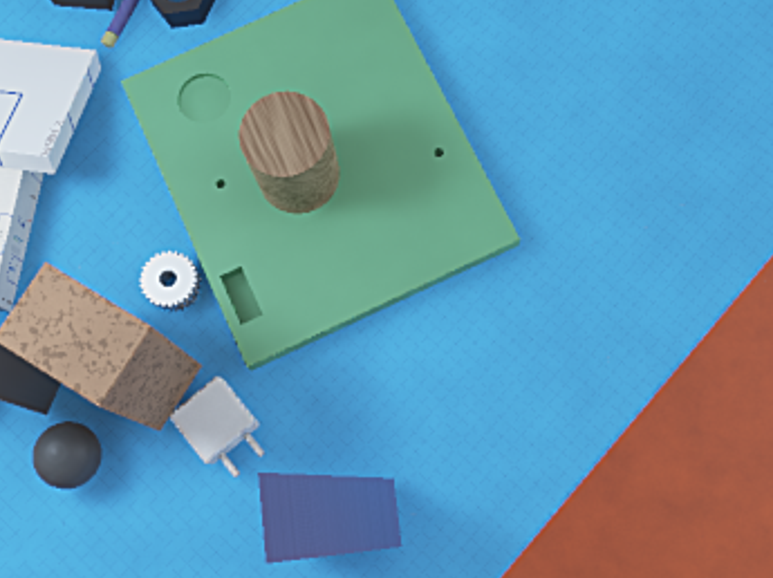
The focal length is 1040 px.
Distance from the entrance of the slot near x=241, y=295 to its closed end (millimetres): 13
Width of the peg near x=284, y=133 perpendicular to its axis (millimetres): 52
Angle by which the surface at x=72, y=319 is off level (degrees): 0
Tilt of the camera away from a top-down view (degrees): 14
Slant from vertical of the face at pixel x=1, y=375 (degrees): 0
